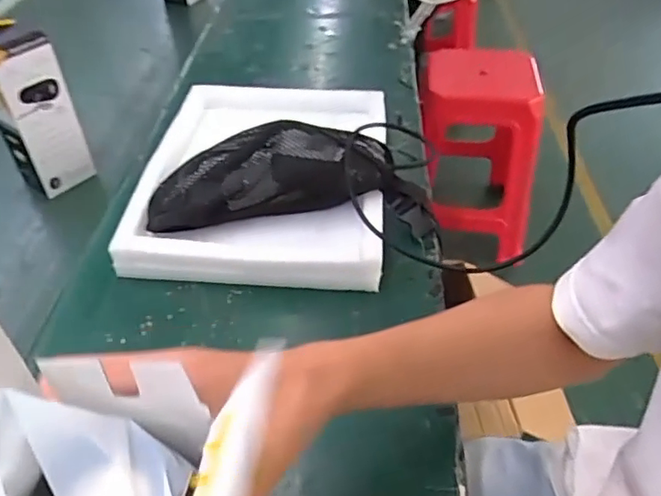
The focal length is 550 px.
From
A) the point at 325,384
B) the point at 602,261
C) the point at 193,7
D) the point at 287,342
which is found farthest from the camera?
the point at 193,7

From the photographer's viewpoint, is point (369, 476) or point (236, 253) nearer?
point (369, 476)

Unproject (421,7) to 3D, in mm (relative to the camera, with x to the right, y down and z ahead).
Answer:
(304, -805, 1870)

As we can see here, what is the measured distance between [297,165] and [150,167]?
7.62 inches

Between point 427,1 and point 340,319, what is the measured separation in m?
1.624

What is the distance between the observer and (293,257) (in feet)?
1.823

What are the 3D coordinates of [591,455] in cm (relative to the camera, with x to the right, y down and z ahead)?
(22.5, 17.9, 49.3)

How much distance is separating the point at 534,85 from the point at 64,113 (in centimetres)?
116.4

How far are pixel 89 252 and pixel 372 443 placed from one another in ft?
1.240

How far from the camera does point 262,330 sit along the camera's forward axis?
0.543 m

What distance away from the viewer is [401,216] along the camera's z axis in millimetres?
635

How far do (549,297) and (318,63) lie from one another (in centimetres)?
71.9

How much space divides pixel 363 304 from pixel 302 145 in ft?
0.618

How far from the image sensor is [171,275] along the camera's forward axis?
586 millimetres

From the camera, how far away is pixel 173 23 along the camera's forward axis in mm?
1198

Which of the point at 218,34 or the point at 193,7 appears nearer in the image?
the point at 218,34

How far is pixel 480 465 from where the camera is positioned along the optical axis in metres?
0.578

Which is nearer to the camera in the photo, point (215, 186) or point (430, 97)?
point (215, 186)

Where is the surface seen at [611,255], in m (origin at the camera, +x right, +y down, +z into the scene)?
(0.190, 0.005, 0.387)

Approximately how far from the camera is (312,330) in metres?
0.548

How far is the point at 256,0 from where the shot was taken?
1.243m

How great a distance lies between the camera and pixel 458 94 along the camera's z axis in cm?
144.7

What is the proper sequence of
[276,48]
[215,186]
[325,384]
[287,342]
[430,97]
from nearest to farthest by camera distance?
[325,384] → [287,342] → [215,186] → [276,48] → [430,97]
